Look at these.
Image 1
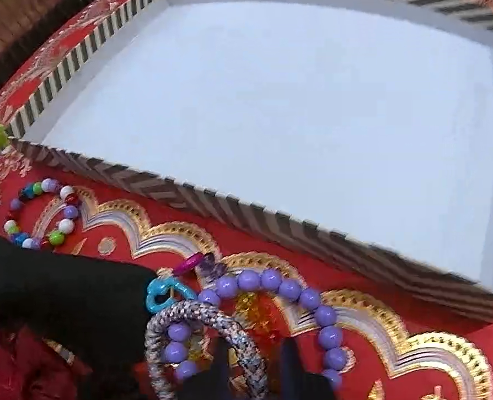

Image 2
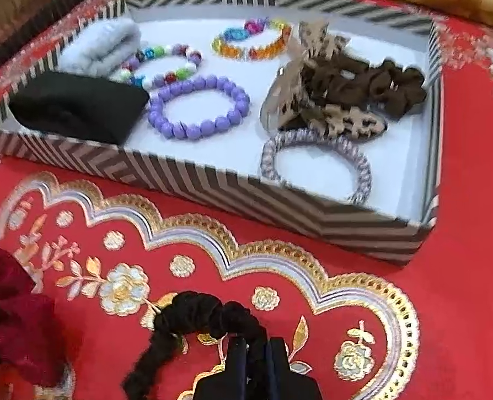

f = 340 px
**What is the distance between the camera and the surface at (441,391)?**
4.4 in

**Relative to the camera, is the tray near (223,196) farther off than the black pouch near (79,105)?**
no

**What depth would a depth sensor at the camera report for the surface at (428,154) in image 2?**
6.3 in

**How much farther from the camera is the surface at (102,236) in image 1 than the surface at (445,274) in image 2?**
1.6 in

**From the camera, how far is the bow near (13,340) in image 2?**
4.9 in

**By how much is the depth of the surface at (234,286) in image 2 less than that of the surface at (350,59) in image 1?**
2.3 in

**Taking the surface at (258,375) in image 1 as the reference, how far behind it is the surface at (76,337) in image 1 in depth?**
1.0 in

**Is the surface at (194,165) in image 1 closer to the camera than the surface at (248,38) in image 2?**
yes

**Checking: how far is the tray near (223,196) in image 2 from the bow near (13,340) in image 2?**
5.0 in

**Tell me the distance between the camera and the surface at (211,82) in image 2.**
9.4 in

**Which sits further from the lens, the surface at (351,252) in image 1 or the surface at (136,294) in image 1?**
the surface at (136,294) in image 1

